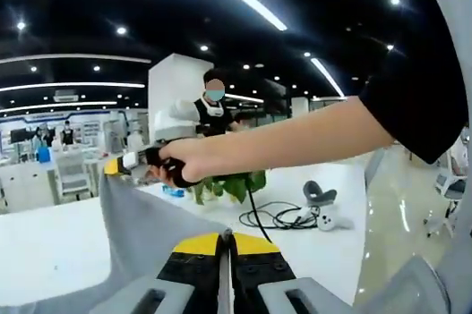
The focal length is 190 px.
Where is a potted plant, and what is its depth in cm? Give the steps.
Pixel: (235, 185)
Opposite edges: (193, 194), (265, 184)
Span in the image = √((265 − 193)² + (194 − 184)²) = 73 px
Actual span ≈ 30.1 cm
Distance = focal length × actual span / span in the image = 190 × 30.1 / 73 = 78.3 cm
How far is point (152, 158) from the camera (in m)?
0.273
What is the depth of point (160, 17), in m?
2.404
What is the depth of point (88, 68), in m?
3.307
